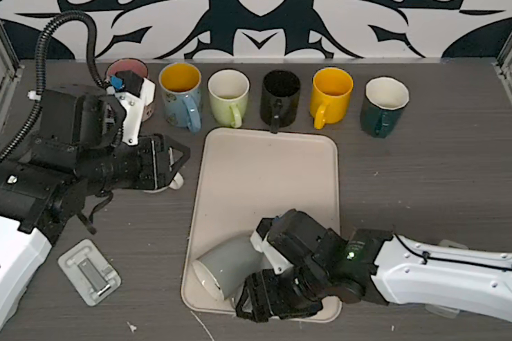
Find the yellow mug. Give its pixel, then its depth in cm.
(331, 92), 105.3 cm
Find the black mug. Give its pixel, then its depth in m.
(279, 93), 1.088 m
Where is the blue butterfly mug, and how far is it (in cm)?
(180, 88), 103.6 cm
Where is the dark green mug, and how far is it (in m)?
(385, 102), 1.055 m
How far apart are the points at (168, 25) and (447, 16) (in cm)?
63.4
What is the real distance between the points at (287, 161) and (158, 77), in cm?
30.9
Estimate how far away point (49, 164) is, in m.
0.544
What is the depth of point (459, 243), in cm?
90.5
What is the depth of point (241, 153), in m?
1.056
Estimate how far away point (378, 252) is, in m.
0.607
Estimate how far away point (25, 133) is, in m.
0.545
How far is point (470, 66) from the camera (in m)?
1.252
